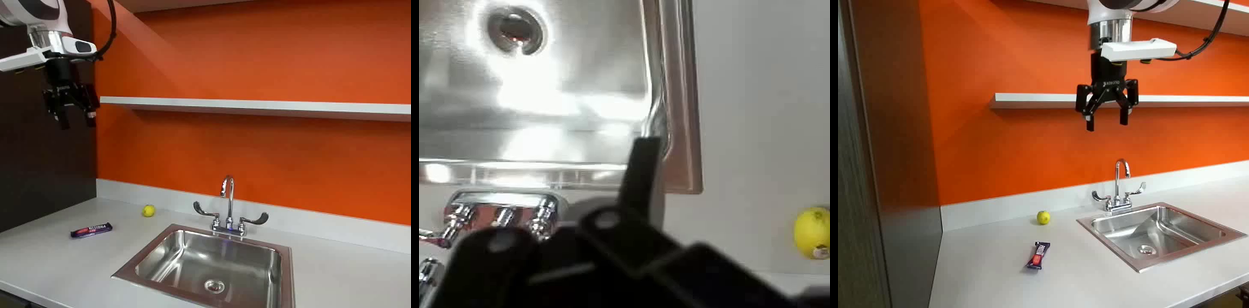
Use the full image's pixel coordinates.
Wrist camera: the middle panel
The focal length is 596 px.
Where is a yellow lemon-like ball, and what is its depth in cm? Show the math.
Pixel: (818, 232)
Endpoints: (817, 206), (817, 259)
Span in the image = 259 - 206 = 53 px
Physical span ~ 6.0 cm
Depth = focal length * physical span / span in the image = 596 * 6.0 / 53 = 67.5 cm
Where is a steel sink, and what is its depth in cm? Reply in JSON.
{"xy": [681, 47], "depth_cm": 59.7}
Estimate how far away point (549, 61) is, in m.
0.728
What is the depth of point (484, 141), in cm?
75.0
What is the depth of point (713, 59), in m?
0.602
